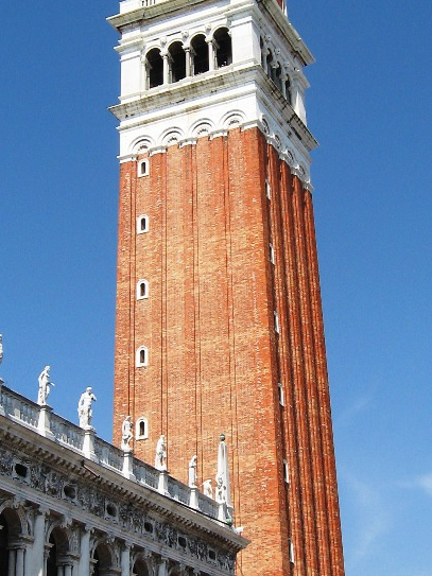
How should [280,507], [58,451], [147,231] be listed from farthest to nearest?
[147,231] → [280,507] → [58,451]

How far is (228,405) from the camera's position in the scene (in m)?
50.9

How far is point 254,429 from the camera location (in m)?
49.8

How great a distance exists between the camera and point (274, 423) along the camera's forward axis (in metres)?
49.8

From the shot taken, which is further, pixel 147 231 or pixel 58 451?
pixel 147 231

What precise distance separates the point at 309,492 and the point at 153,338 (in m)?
10.1

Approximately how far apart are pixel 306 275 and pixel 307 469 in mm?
11144

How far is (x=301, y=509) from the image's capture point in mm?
50999

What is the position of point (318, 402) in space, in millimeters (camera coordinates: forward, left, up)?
(56928, -5082, -5648)

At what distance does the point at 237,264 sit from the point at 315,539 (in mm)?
12999

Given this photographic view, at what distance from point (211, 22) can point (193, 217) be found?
1074cm

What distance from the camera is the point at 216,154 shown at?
56328 millimetres

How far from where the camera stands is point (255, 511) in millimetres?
48347

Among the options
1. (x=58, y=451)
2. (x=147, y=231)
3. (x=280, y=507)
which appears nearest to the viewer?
(x=58, y=451)

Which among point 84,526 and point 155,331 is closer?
point 84,526

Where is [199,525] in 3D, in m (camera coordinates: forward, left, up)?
(40.04, 0.58, -8.19)

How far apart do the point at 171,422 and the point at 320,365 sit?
9.78 m

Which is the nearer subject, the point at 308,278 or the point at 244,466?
the point at 244,466

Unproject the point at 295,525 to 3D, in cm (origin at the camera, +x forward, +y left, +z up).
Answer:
(4977, -342, -1020)

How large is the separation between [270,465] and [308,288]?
516 inches

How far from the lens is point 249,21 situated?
57649 mm

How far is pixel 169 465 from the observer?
51107 millimetres

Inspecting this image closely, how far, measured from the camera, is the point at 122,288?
56.1 meters
